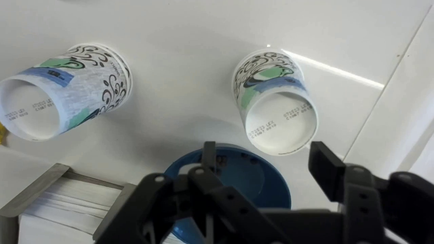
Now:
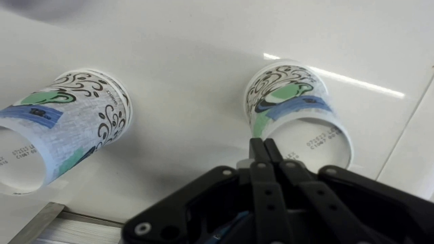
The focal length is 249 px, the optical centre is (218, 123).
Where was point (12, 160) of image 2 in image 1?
[31, 112]
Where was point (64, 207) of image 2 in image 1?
[69, 168]
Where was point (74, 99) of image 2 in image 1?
[83, 66]
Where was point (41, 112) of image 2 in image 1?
[56, 74]
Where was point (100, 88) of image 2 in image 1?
[105, 60]
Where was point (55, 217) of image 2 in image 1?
[61, 176]
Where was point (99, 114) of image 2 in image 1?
[103, 81]
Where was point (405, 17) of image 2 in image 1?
[373, 11]
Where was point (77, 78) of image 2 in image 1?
[86, 49]
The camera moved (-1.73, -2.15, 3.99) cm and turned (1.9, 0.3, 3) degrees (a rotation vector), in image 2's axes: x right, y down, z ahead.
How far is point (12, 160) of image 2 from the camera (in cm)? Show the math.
Match in image 1: (31, 112)
Lens distortion: small
Corrected for the turn = (31, 112) rotated by (-1.9, -0.3, -3) degrees = (29, 130)
Disparity in y = 130 − 160 = -30 px
Pixels from centre = 130 − 123 = 7 px
Depth = (focal length × move down − pixels from centre × move ahead) / disparity = (249 × (-2.15) − 7 × 3.99) / (-30) = (-535.35 − 27.93) / (-30) = -563.28 / (-30) = 18.8 cm
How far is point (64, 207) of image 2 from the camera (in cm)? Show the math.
Match in image 1: (69, 168)
Lens distortion: small
Corrected for the turn = (69, 168) rotated by (-1.9, -0.3, -3) degrees = (69, 185)
Disparity in y = 185 − 207 = -22 px
Pixels from centre = 185 − 123 = 62 px
Depth = (focal length × move down − pixels from centre × move ahead) / disparity = (249 × (-2.15) − 62 × 3.99) / (-22) = (-535.35 − 247.38) / (-22) = -782.73 / (-22) = 35.6 cm
